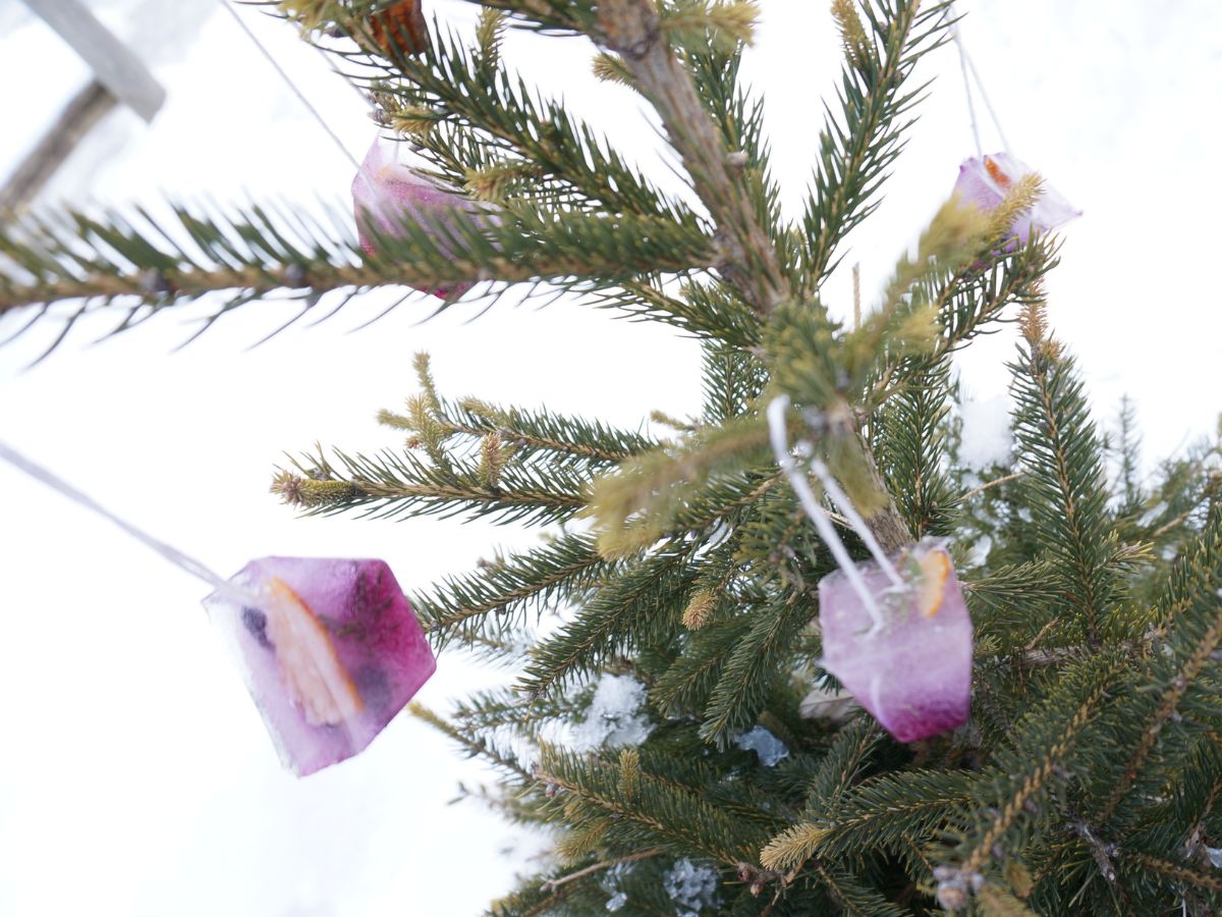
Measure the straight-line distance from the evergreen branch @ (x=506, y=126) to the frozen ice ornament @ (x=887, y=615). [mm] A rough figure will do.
193

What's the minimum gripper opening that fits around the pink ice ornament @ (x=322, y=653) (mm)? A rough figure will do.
60

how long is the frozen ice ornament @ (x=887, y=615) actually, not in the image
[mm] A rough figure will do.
107

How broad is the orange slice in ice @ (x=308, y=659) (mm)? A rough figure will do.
20

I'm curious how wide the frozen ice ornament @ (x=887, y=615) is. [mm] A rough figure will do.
43

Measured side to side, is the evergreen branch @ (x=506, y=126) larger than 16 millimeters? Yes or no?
Yes

